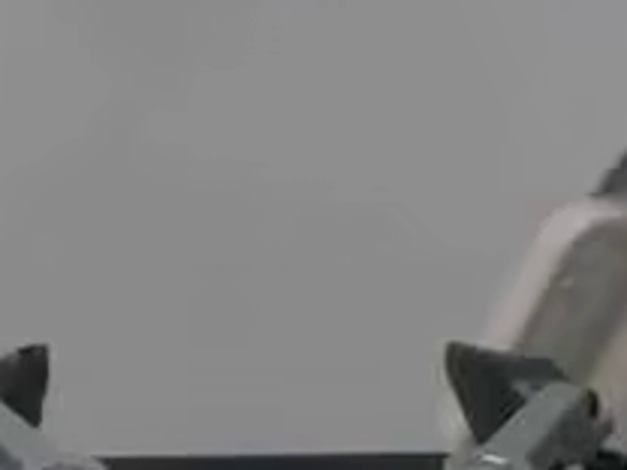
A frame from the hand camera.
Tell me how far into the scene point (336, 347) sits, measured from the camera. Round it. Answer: Point (336, 347) sits about 0.59 m away.
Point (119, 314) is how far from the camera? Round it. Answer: It's roughly 0.57 m from the lens.
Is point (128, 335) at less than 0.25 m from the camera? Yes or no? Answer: no
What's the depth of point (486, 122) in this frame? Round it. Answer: Roughly 0.58 m from the viewpoint.
